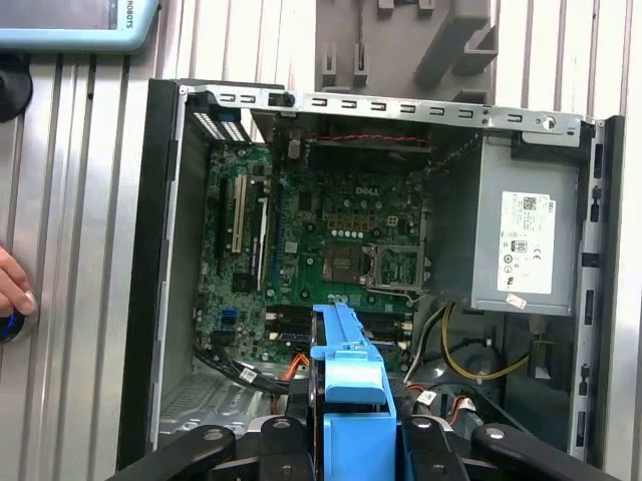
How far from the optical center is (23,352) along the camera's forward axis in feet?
1.52

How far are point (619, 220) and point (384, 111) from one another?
0.19 meters

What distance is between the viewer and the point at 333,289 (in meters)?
0.45

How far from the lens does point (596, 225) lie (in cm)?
29.9

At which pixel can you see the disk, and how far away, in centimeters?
[349,376], 12.3 centimeters

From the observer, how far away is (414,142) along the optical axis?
312mm

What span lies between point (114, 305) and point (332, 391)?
424 mm

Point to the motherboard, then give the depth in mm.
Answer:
(332, 241), 448 mm

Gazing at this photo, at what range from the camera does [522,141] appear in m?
0.30

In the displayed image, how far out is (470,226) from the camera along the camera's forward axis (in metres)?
0.32

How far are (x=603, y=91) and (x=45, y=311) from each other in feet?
2.35

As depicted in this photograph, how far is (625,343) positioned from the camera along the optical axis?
0.47 meters

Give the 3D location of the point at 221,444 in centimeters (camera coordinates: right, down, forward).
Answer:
(-2.5, 5.2, 10.2)

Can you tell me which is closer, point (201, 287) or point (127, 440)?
point (127, 440)

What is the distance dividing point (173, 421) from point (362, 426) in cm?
25.2

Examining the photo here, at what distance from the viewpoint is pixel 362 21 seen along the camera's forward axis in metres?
0.46

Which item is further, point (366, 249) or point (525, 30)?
point (525, 30)

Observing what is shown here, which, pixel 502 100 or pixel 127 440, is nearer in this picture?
pixel 127 440

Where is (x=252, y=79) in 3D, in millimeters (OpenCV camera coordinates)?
(-79, -198, 473)
